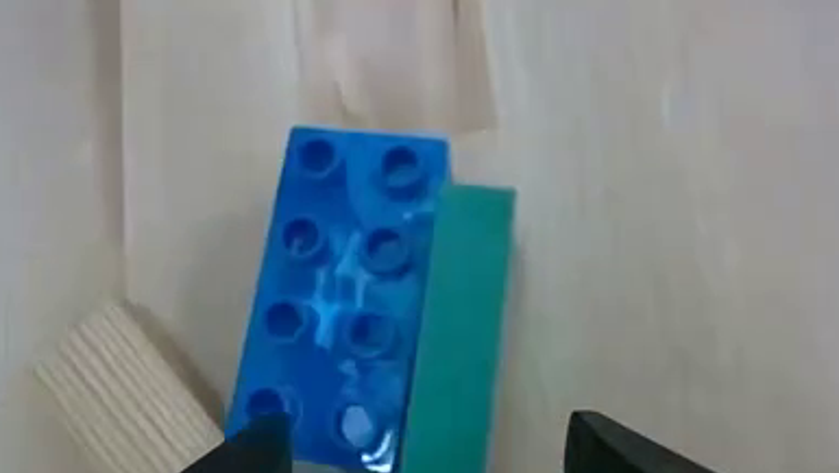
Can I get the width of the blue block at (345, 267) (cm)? 2.9 cm
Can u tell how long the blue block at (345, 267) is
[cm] 5.8 cm
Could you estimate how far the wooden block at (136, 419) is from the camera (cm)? 13.6 cm
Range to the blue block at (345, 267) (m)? 0.124 m
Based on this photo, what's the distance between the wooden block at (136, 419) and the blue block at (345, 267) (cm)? 5.1 cm
